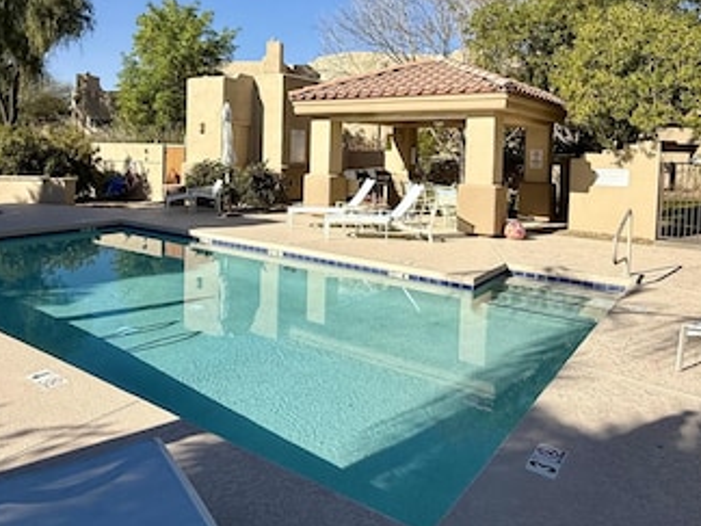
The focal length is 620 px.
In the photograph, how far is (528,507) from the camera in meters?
3.63

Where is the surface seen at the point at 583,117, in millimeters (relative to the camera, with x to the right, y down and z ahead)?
(5640, -3606, 15001)

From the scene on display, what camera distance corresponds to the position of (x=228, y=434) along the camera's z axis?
18.1 ft

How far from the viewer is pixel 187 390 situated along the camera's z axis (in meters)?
6.39

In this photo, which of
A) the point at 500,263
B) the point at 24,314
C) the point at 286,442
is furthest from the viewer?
the point at 500,263

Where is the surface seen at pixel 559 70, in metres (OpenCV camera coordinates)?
(6.03, -5.66, 17.62)

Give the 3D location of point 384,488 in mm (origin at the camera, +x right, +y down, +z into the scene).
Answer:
(228, 1565, 4798)

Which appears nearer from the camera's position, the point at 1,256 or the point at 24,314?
the point at 24,314

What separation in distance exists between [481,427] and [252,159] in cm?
1760

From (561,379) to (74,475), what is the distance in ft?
13.3

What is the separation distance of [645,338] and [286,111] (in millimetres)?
16261

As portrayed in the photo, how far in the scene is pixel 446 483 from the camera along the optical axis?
4893 millimetres

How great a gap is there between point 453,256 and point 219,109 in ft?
38.3

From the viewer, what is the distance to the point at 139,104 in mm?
30798

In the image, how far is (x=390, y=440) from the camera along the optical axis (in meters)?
5.49

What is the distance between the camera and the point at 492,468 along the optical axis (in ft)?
13.4

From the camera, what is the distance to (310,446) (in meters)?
5.34

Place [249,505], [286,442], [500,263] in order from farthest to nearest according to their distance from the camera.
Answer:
[500,263], [286,442], [249,505]

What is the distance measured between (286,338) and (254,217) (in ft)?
31.2

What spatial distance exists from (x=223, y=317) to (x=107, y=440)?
15.9 feet

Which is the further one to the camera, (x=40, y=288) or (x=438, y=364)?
(x=40, y=288)

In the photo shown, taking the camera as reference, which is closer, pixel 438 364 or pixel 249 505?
pixel 249 505

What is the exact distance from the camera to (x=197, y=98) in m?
20.8
